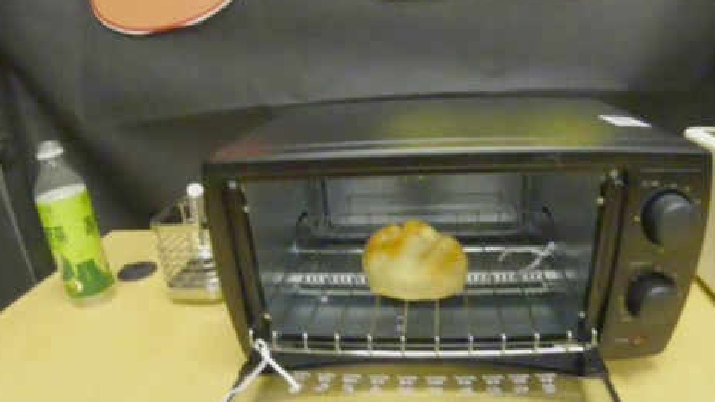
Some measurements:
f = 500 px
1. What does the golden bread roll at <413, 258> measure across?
approximately 7.3 cm
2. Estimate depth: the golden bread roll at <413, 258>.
approximately 33.6 cm
